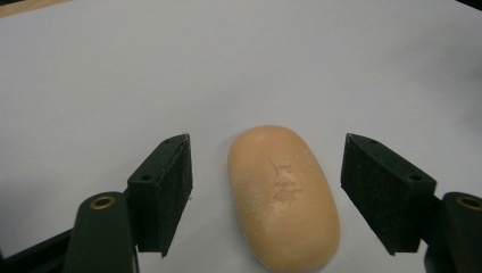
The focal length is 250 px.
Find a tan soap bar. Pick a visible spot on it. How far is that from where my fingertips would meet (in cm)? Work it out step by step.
Where the fingertips would meet: pixel (262, 153), depth ~ 11.4 cm
Tan soap bar: pixel (282, 196), depth ~ 13.6 cm
Ahead = object depth - fingertip depth = 13.6 - 11.4 = 2.2 cm
Right of the fingertips ~ 1.3 cm
Down from the fingertips ~ 2.5 cm
Straight-line distance = sqrt(ahead**2 + right**2 + down**2) = sqrt(2.2**2 + 1.3**2 + 2.5**2) = 3.6 cm
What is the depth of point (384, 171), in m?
0.07
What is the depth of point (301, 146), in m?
0.16
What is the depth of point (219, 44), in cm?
25.2
